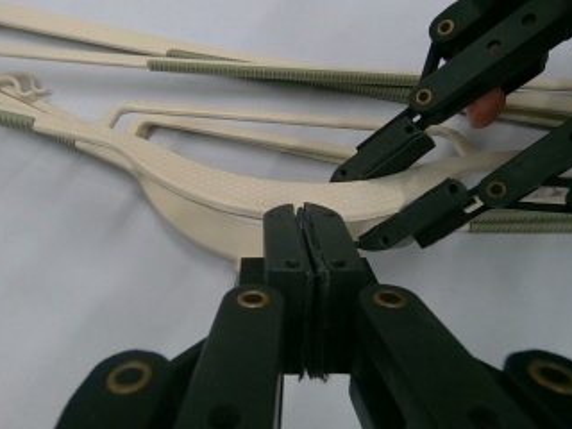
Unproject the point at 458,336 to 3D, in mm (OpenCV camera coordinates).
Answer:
(74, 53, 173)

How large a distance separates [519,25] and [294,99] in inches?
4.88

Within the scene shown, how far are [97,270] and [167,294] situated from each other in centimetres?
3.5

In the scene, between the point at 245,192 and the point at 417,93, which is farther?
the point at 417,93

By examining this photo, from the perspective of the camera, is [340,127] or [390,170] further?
[340,127]

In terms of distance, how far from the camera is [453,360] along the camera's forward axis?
5.6 centimetres

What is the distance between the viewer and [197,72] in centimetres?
22.5

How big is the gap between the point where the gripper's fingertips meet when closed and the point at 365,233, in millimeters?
31

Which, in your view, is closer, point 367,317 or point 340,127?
point 367,317

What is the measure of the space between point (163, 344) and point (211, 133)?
11.0 centimetres

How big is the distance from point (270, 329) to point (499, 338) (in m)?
0.150

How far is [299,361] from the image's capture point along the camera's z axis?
81mm

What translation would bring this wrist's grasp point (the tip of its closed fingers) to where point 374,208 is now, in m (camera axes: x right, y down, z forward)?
(0.025, -0.009, 0.005)

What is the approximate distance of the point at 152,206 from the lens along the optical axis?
190 millimetres

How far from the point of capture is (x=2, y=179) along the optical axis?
190mm

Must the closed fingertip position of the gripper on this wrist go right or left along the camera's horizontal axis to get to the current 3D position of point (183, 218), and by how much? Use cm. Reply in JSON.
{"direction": "left", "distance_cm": 5.1}

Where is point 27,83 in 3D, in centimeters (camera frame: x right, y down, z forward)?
(-15.2, -7.7, 21.6)

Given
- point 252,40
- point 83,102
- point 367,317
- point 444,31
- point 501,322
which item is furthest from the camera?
point 252,40

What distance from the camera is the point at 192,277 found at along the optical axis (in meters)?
0.176

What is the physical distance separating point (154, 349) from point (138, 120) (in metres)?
0.122

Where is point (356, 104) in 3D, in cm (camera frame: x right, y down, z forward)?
(4.0, -6.3, 22.6)

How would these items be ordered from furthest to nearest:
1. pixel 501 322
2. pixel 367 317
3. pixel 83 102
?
pixel 83 102, pixel 501 322, pixel 367 317

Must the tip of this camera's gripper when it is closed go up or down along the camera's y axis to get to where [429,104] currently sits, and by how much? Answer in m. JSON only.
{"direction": "up", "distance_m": 0.044}

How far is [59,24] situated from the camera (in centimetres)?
23.7

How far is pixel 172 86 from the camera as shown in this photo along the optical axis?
0.732 feet

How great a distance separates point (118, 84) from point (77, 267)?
11.1cm

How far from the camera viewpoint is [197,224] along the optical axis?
0.180 metres
